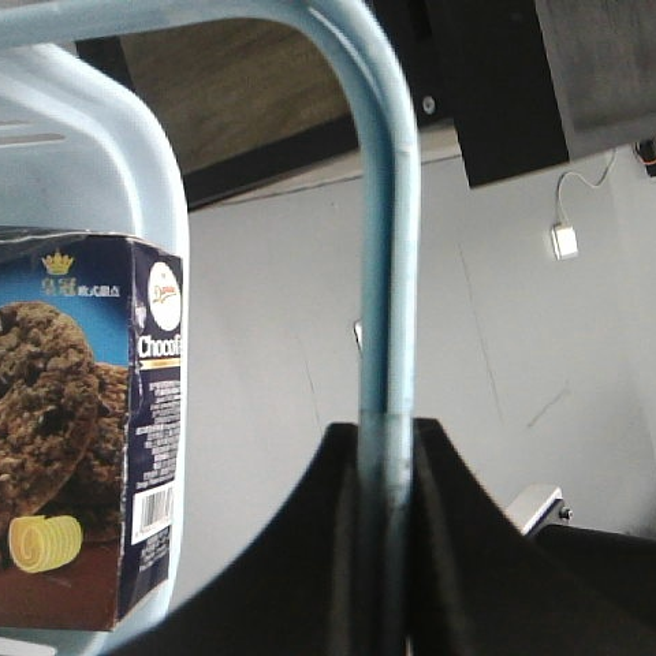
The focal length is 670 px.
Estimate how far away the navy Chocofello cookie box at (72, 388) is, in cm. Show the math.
Actual size ≈ 13.2 cm
Endpoints: (72, 233), (72, 627)
Size in the image = 627 - 233 = 394 px
Distance from the camera = focal length · actual size / size in the image = 670 · 13.2 / 394 = 22.4 cm
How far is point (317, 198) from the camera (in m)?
1.42
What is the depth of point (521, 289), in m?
2.07
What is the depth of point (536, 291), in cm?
214.8
